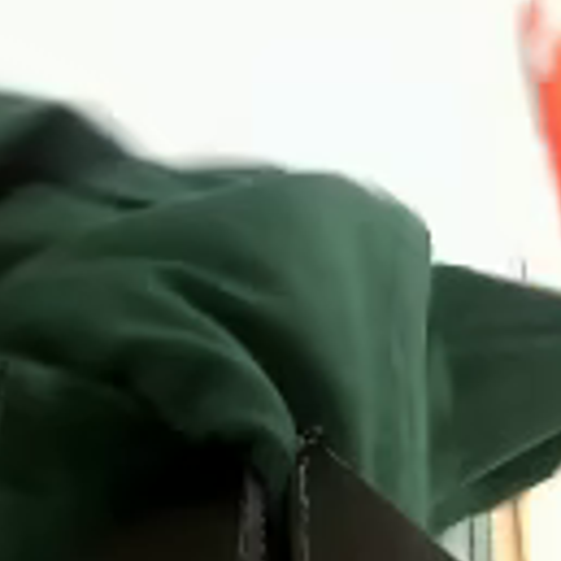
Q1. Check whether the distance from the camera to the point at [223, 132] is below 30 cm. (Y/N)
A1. N.

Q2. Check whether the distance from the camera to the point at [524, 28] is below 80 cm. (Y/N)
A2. N.

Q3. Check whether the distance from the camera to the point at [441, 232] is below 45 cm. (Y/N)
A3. N.

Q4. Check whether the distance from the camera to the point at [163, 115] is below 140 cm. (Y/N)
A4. Y.

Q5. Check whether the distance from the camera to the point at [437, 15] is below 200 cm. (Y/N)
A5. Y.

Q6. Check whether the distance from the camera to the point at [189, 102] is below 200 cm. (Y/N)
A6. Y.

